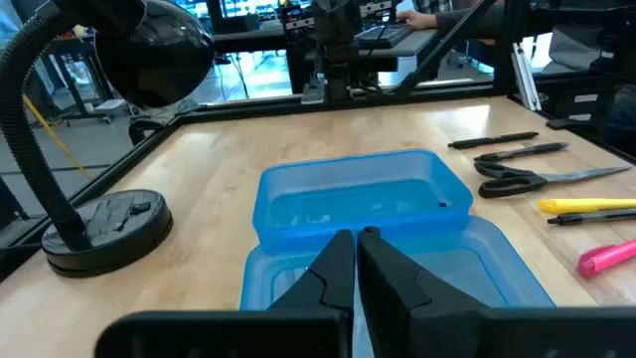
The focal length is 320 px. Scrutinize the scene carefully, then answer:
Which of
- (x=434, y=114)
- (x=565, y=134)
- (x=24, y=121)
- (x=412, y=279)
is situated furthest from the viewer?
(x=434, y=114)

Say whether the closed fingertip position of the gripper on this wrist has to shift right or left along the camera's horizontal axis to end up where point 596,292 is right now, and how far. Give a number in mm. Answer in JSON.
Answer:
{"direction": "right", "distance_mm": 212}

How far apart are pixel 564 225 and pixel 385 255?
338mm

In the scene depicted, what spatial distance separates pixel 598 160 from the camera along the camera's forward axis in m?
0.432

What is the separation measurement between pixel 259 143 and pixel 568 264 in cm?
50.9

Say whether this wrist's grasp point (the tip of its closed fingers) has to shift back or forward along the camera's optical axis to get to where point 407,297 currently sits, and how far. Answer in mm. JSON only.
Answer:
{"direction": "back", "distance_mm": 47}

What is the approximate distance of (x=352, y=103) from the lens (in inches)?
29.65

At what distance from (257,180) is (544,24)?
701mm

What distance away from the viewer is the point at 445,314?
0.158 feet

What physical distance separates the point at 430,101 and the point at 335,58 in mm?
246

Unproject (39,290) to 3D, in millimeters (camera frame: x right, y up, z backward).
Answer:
(-291, -111, -330)

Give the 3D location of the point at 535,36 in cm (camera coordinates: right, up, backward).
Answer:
(47.1, 32.2, -69.9)

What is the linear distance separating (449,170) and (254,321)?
0.365 metres

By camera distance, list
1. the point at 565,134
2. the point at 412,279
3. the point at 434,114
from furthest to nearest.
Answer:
the point at 434,114, the point at 565,134, the point at 412,279

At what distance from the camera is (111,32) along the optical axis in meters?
0.314

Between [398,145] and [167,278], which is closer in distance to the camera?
[167,278]

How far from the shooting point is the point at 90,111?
3.712m

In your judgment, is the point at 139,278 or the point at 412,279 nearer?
the point at 412,279

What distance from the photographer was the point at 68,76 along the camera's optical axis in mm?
3424

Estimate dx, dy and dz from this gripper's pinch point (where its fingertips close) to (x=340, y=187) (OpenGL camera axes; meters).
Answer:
(0.016, 0.013, -0.315)

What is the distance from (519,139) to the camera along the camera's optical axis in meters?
0.515

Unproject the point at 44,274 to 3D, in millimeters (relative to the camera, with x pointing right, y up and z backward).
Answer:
(-305, -101, -351)

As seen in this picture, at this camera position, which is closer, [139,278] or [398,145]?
[139,278]

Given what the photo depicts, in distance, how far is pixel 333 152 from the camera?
554 millimetres

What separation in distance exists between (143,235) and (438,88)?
27.33 inches

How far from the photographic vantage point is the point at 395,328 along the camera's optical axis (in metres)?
0.069

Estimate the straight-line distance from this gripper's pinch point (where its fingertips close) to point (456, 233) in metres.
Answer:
0.227
